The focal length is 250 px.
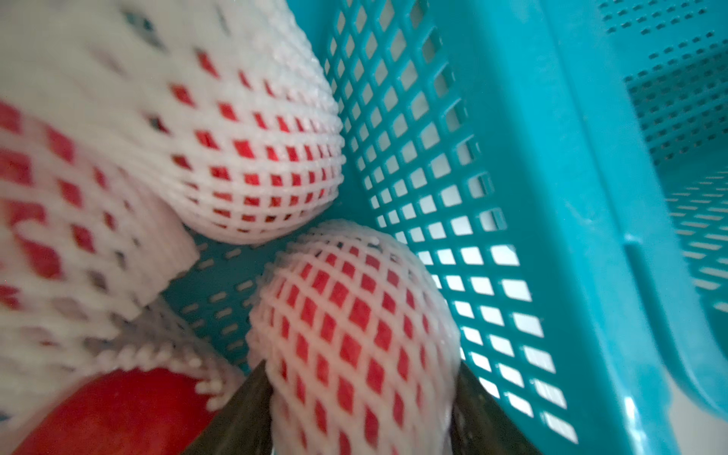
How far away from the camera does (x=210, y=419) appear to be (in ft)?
0.302

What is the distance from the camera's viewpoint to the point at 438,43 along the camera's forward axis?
7.6 cm

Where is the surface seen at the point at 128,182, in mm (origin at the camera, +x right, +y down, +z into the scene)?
(-63, -11, 68)

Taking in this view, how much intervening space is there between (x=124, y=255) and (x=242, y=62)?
59 mm

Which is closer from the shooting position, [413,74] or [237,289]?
[413,74]

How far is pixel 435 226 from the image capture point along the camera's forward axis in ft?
0.349

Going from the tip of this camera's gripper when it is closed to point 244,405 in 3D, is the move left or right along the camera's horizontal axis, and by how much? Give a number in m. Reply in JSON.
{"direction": "left", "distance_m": 0.033}

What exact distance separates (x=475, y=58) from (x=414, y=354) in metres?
0.078

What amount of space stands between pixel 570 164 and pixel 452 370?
0.210 feet

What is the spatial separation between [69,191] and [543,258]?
0.380ft

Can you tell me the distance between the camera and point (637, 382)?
62 mm

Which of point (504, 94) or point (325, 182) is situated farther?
point (325, 182)

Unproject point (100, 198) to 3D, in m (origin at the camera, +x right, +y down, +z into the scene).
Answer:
(-0.065, -0.006, 0.063)

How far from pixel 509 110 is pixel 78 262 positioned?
4.34 inches

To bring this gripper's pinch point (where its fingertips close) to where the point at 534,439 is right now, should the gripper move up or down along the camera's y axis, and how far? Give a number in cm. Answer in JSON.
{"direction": "down", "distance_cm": 2.5}

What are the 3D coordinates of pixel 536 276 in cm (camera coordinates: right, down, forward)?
(4.8, 1.3, 7.0)

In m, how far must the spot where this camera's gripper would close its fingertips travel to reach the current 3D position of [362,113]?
0.108

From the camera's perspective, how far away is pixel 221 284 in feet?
0.471

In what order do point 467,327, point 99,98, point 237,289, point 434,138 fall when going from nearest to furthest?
point 99,98
point 434,138
point 467,327
point 237,289

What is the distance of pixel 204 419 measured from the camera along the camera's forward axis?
9.0 centimetres

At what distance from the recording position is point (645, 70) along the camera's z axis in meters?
0.196

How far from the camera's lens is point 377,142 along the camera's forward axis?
0.125m

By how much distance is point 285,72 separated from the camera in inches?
2.86

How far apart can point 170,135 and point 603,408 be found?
126 millimetres

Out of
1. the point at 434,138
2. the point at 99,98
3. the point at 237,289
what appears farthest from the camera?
the point at 237,289

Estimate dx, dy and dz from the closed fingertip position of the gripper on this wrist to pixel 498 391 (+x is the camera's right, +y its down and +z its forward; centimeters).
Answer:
(5.7, 1.5, 1.2)

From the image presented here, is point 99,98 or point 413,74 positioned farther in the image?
point 413,74
